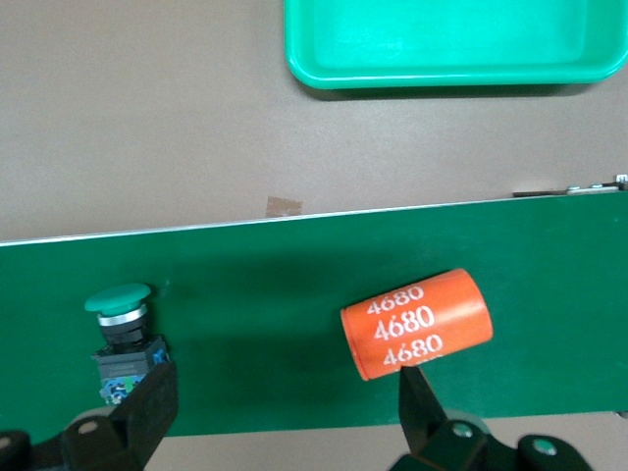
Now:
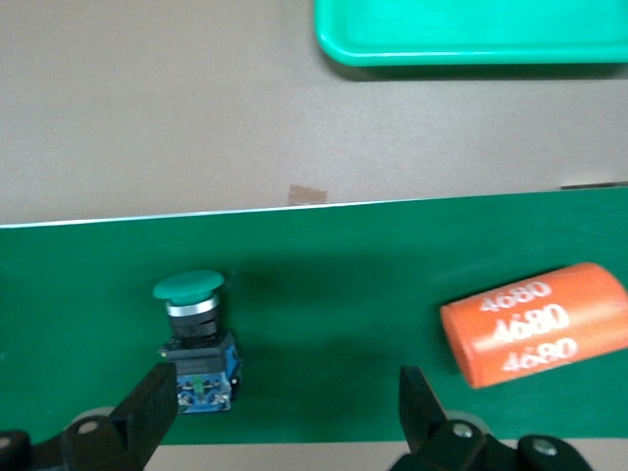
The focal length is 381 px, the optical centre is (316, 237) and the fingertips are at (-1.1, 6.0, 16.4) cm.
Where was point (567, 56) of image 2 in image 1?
[512, 78]
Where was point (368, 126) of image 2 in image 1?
[337, 141]
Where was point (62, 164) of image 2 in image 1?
[54, 181]
